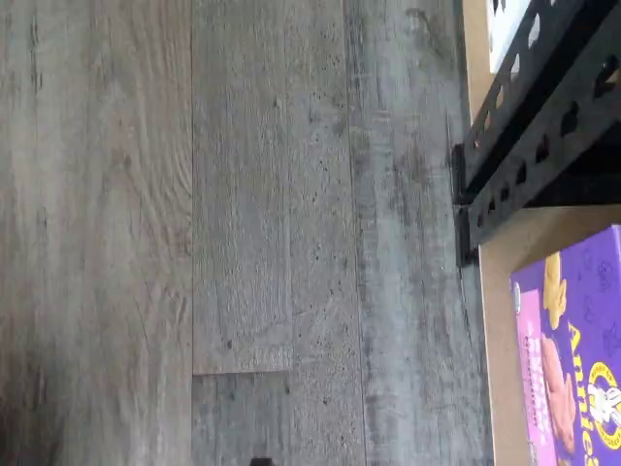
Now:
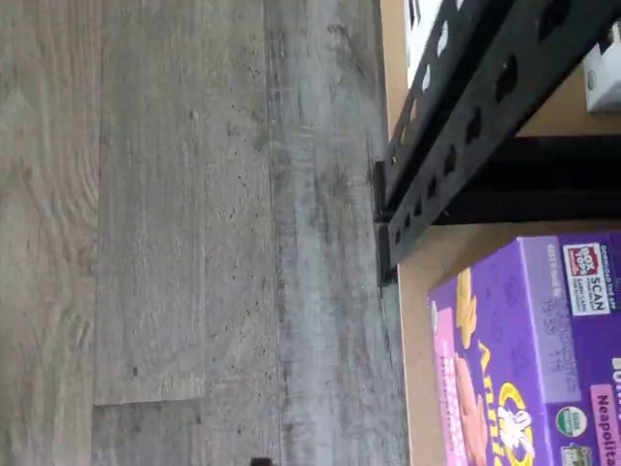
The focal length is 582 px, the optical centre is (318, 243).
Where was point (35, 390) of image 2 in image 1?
[140, 360]
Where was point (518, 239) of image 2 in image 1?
[613, 226]
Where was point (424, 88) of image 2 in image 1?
[513, 76]
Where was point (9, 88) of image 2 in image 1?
[108, 82]
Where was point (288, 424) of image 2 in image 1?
[371, 397]
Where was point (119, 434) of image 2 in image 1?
[216, 401]
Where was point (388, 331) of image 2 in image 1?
[467, 310]
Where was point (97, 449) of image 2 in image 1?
[196, 415]
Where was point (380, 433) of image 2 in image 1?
[460, 409]
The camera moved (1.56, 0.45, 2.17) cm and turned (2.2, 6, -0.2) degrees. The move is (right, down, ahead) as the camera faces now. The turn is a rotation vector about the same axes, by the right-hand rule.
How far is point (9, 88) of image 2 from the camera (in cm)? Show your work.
In image 1: (108, 82)
Lens distortion: small
With the camera's turn undone = (108, 82) rotated by (-2.2, -6, 0.2) degrees = (39, 98)
Shift in x = 39 − 9 = 30 px
Pixels from centre = 39 − 318 = -279 px
Depth = (focal length × move right − pixels from centre × move ahead) ÷ shift = (582 × 1.56 − (-279) × 2.17) ÷ 30 = (907.92 − (-605.43)) ÷ 30 = 1513.35 ÷ 30 = 50.4 cm
